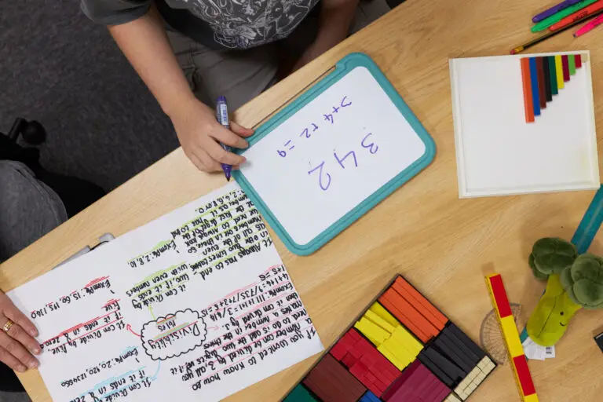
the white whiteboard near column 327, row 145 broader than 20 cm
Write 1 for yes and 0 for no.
0

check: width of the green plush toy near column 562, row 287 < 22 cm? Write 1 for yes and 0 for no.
1

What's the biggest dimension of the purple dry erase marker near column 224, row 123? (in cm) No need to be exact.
roughly 13 cm

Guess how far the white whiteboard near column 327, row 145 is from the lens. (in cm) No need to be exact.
roughly 111 cm

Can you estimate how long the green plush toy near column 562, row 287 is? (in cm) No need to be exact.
roughly 15 cm

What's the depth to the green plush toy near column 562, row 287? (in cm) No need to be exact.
roughly 106 cm

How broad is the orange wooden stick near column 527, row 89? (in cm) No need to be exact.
roughly 1 cm

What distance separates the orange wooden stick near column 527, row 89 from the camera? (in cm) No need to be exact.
roughly 112 cm

